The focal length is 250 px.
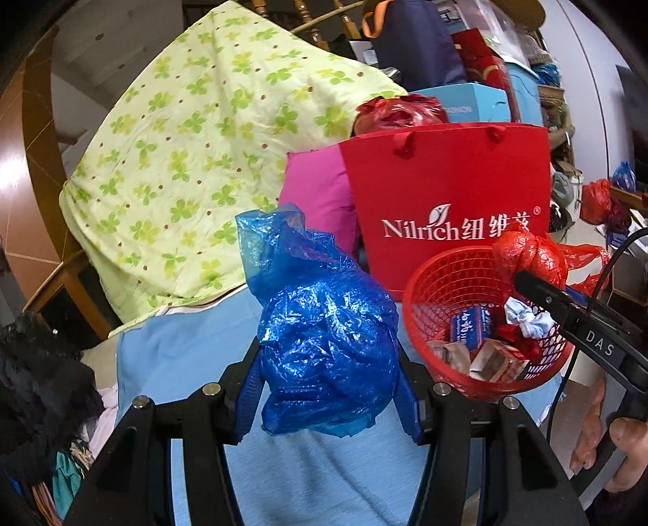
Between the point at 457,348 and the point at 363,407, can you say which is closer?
the point at 363,407

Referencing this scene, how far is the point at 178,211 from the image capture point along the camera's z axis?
901 millimetres

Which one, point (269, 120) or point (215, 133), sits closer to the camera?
point (269, 120)

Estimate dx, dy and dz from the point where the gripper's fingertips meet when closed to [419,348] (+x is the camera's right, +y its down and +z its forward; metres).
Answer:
(0.100, 0.039, 0.108)

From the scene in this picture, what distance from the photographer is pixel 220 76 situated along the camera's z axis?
725 mm

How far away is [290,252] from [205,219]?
0.995 metres

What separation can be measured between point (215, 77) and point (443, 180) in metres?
1.104

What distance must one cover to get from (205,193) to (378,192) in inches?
33.16

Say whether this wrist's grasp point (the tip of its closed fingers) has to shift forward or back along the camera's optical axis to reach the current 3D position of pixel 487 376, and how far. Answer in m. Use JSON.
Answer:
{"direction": "forward", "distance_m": 0.090}

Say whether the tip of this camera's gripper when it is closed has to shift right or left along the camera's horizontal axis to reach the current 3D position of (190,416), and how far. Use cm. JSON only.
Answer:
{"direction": "left", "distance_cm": 4.1}

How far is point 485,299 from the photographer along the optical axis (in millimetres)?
360

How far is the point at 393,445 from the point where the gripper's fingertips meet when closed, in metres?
0.252

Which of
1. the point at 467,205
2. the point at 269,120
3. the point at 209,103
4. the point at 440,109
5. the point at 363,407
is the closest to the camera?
the point at 363,407

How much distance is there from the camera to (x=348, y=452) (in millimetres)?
276

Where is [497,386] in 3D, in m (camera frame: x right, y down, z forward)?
(0.163, 0.102, 0.174)

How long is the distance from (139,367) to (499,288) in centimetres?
91.3

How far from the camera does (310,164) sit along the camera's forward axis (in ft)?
1.954

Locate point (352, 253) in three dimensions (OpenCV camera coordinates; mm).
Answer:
(65, -55, 552)

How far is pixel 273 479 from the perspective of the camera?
0.863ft

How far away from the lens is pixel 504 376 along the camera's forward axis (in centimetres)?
20.6

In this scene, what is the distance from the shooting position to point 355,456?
26.8cm

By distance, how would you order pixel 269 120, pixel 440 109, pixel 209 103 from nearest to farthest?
pixel 440 109 → pixel 269 120 → pixel 209 103

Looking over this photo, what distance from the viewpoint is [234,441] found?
6.3cm

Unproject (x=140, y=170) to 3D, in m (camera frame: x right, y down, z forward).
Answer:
(-0.791, -0.463, 0.783)

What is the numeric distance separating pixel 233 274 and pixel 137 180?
62.3 cm

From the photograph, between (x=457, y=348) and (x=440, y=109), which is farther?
(x=440, y=109)

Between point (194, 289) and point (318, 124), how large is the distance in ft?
2.367
